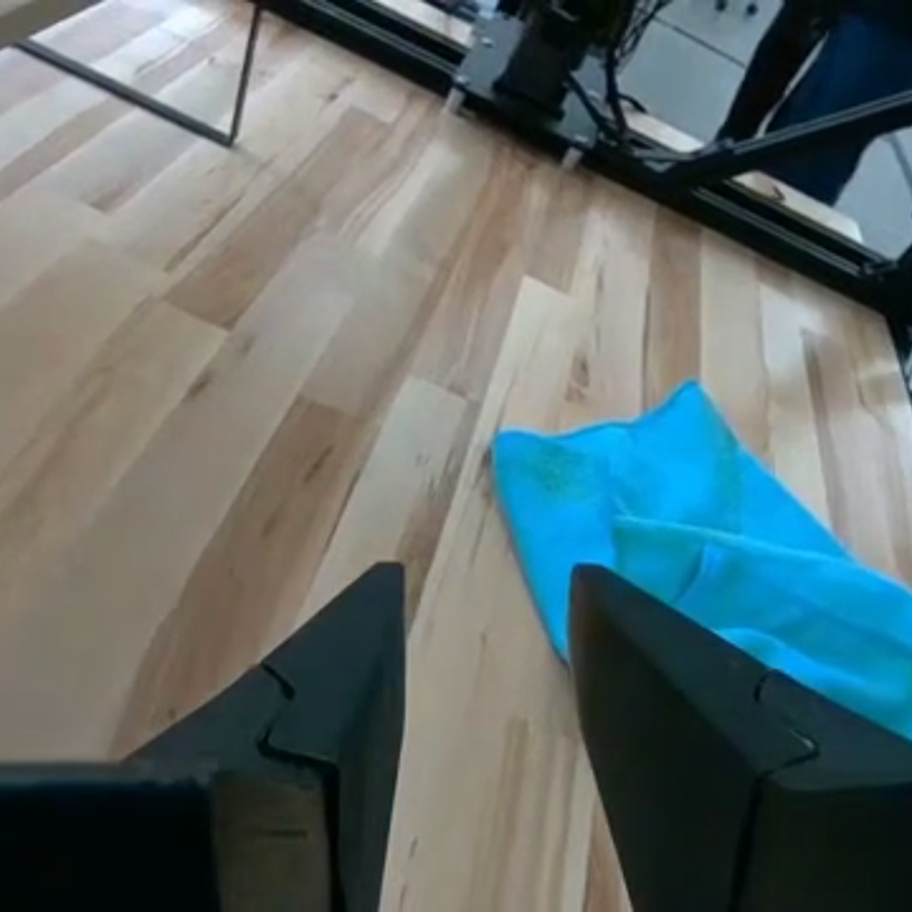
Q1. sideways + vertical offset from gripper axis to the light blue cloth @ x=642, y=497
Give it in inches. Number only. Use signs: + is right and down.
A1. [+3.9, +4.1]

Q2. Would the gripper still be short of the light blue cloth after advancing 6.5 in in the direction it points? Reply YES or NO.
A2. YES

